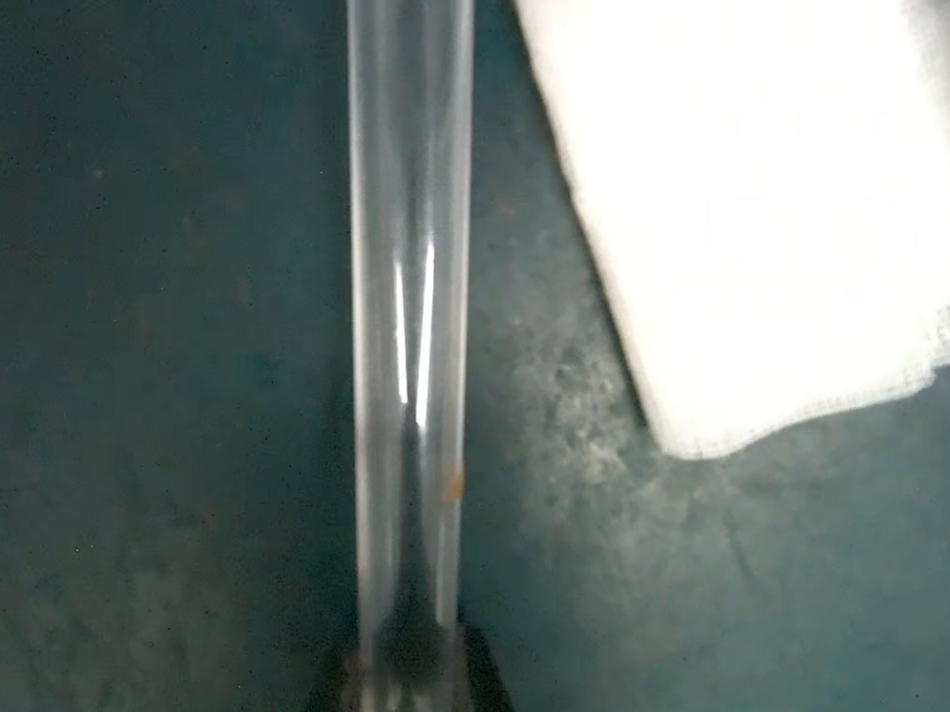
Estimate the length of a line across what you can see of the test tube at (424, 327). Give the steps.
True size: about 1.6 cm
Edges: (353, 327), (465, 327)
Size in pixels = 465 - 353 = 112 px
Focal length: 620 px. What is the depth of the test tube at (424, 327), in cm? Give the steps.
Depth = focal length * true size / size in pixels = 620 * 1.6 / 112 = 8.9 cm
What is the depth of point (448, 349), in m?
0.087
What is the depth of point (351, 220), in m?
0.085
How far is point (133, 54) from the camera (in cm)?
8.1
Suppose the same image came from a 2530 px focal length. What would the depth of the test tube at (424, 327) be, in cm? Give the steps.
Depth = focal length * true size / size in pixels = 2530 * 1.6 / 112 = 36.1 cm
